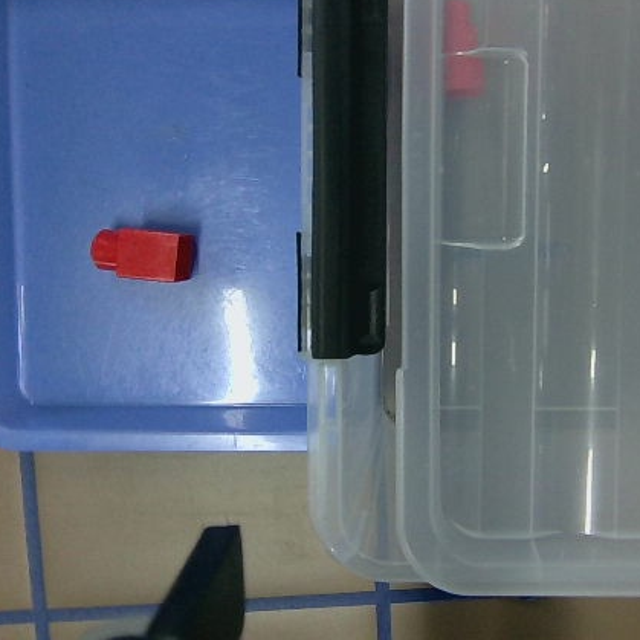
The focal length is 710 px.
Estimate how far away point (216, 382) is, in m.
0.48
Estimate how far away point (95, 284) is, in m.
0.47
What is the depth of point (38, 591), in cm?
49.0
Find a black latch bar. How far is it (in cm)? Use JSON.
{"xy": [347, 153], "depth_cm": 30.5}
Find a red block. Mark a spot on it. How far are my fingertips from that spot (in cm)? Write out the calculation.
Where the fingertips would meet: pixel (463, 530), depth ≈ 16.0 cm
Red block: pixel (142, 252), depth ≈ 45.1 cm
Forward = object depth - fingertip depth = 45.1 - 16.0 = 29.1 cm
Right of the fingertips ≈ -18.3 cm
Down from the fingertips ≈ -7.1 cm
Straight-line distance = sqrt(forward^2 + right^2 + down^2) = sqrt(29.1^2 + (-18.3)^2 + (-7.1)^2) = 35.1 cm
